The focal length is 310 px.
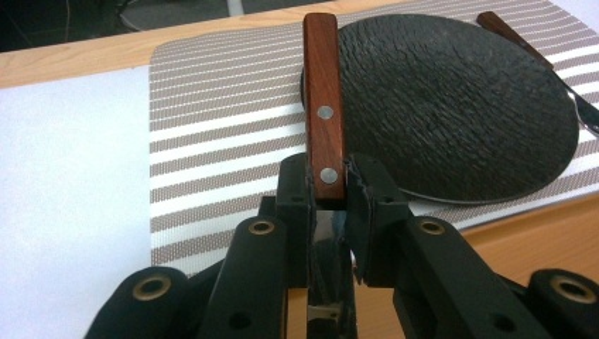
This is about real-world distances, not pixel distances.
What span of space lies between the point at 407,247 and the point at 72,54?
0.417m

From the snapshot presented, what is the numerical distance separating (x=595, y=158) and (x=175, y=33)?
16.60 inches

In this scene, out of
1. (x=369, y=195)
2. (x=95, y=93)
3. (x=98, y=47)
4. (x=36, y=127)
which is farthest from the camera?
(x=98, y=47)

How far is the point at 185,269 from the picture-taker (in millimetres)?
187

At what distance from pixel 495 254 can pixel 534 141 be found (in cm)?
9.3

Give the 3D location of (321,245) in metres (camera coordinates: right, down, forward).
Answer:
(0.007, 0.022, 0.088)

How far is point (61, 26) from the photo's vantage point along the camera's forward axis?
114.8 centimetres

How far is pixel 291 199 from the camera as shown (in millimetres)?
77

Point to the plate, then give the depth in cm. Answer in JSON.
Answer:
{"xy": [459, 106], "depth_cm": 24.9}

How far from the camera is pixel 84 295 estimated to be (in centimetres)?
17.9

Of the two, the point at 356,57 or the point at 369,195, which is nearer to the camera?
the point at 369,195

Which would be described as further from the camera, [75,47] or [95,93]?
[75,47]

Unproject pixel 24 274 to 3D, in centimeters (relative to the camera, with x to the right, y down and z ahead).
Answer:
(-16.7, 6.5, 18.6)

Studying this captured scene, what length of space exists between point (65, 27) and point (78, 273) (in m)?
1.369

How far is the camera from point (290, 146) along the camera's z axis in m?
0.239

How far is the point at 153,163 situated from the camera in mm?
231

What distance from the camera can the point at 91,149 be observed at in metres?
0.239

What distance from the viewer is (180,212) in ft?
0.683
